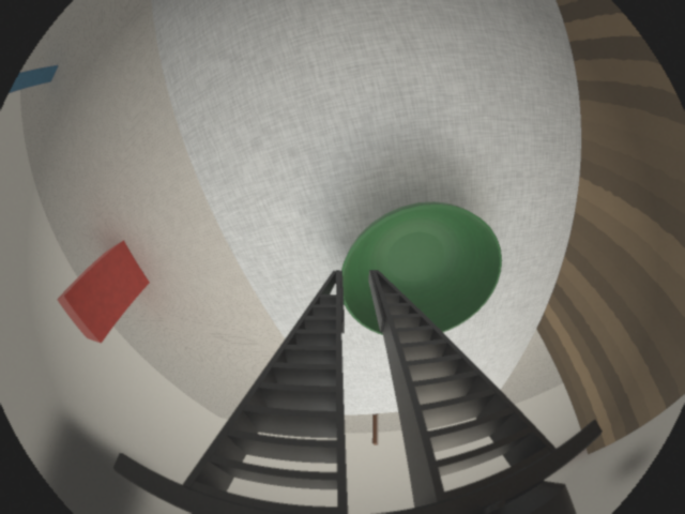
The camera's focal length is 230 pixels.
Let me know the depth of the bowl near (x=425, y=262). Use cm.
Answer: 27.7
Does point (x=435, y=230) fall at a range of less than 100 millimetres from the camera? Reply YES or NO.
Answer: NO
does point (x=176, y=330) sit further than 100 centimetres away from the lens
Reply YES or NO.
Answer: YES
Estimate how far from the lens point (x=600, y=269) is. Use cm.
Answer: 30.7
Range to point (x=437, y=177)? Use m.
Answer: 0.222
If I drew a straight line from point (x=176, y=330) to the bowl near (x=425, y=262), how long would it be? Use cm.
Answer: 274.6
